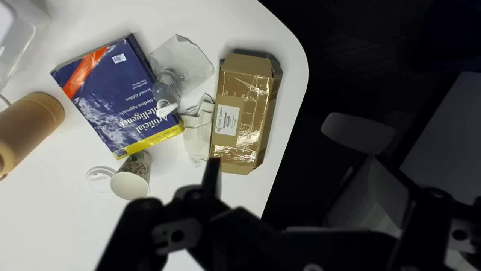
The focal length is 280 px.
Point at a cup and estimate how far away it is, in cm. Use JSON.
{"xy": [130, 179], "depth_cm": 64.8}
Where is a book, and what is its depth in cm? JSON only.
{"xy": [106, 80], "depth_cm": 59.6}
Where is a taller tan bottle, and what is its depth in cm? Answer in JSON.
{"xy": [32, 117], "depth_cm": 56.6}
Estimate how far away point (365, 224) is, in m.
1.05
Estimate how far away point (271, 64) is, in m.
0.63
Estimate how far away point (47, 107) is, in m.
0.61
